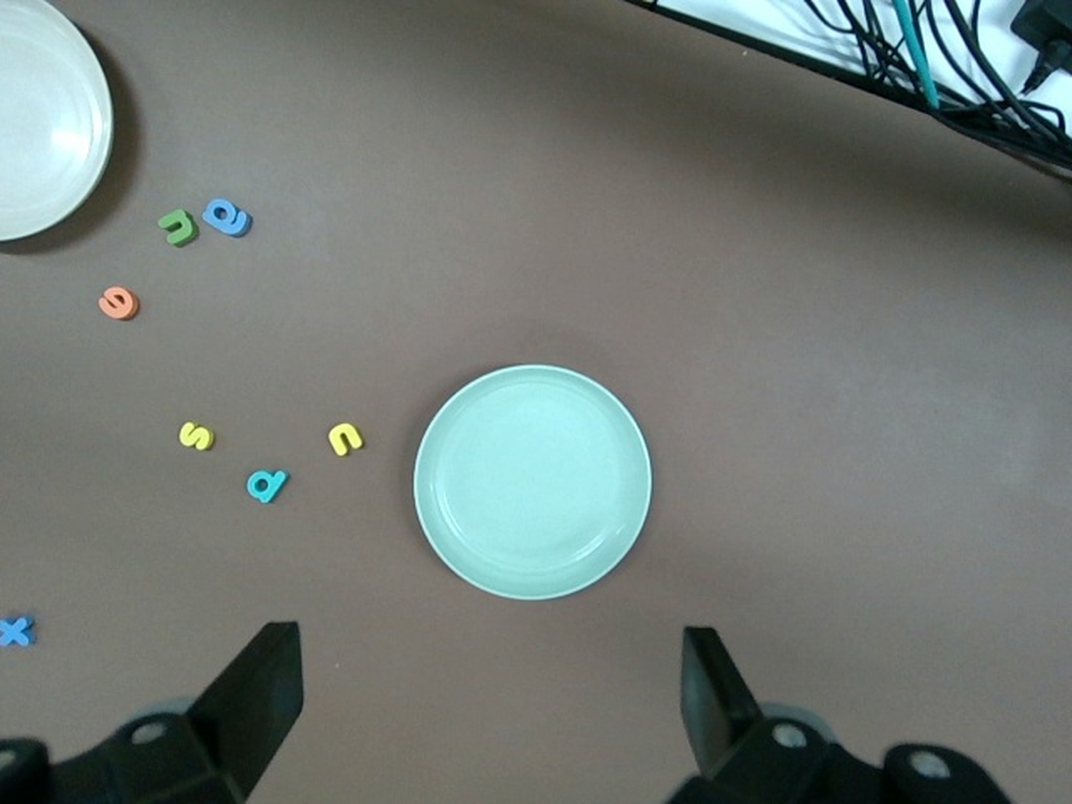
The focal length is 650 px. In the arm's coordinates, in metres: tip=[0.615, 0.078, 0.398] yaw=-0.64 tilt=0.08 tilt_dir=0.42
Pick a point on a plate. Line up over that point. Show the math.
Plate: pixel (533, 464)
Spot straight below the gripper: (504, 454)
Gap right in the picture ~ 0.024 m
Gap up in the picture ~ -0.009 m
Picture right, in the arm's axes = (cos(yaw), sin(yaw)) = (cos(-0.64), sin(-0.64)) = (0.802, -0.597)
Picture up, in the arm's axes = (-sin(yaw), cos(yaw)) = (0.597, 0.802)
Move = gap right * picture right + gap up * picture up = 0.024 * (0.802, -0.597) + (-0.009) * (0.597, 0.802) = (0.014, -0.022) m
Goal = tip + move = (0.615, 0.078) + (0.014, -0.022) = (0.629, 0.056) m
Distance to move = sqrt(0.014**2 + (-0.022)**2) = 0.026 m
Lined up before moving (within 0.02 m)? 0.026 >= 0.02, so no
